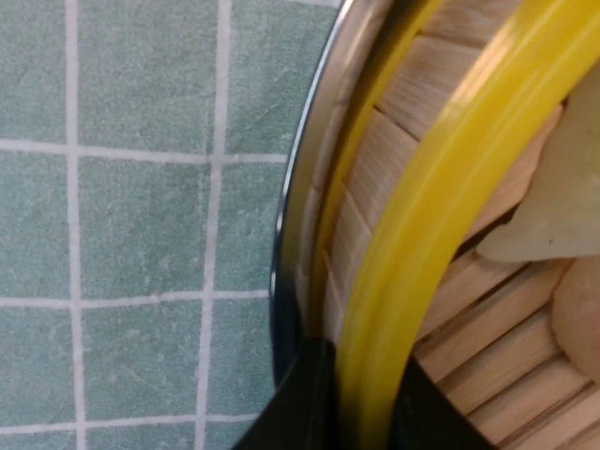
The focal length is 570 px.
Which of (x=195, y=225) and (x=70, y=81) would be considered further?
(x=195, y=225)

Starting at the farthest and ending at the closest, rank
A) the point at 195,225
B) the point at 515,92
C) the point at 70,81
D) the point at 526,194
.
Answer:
1. the point at 195,225
2. the point at 70,81
3. the point at 526,194
4. the point at 515,92

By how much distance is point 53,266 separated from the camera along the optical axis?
176 mm

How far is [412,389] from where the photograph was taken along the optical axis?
0.299ft

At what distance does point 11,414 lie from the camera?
0.617 feet

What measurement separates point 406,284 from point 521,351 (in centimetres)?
9.1

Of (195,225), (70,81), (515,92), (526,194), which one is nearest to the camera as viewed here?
(515,92)

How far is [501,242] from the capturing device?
0.427ft

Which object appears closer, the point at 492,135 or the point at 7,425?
the point at 492,135

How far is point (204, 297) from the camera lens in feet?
0.623

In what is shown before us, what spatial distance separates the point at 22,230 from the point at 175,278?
1.80 inches

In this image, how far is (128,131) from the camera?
16.7cm

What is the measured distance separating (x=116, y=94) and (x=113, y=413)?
0.106 m

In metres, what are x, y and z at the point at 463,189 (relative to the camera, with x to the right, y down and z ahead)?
(0.022, -0.005, 0.077)

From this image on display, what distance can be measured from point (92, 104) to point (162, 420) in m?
0.109

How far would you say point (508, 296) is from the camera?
0.145 metres

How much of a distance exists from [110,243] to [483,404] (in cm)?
12.0

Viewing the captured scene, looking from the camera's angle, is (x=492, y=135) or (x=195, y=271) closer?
(x=492, y=135)

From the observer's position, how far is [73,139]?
16.5 cm

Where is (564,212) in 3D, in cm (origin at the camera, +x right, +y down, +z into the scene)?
(5.9, -0.3, 12.4)

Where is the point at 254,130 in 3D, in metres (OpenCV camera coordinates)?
(-0.014, -0.029, 0.175)

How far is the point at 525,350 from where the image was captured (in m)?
0.155
